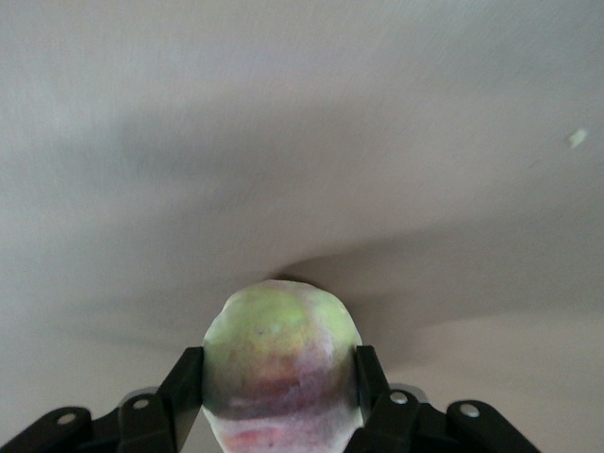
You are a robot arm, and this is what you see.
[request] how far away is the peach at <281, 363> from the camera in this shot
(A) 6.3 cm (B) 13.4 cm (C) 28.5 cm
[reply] B
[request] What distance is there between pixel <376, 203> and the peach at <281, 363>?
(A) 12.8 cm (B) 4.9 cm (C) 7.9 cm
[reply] C
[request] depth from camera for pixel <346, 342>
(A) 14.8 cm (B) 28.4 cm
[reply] A
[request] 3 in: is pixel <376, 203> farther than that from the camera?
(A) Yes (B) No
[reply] A
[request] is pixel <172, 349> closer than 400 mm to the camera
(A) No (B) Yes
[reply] B
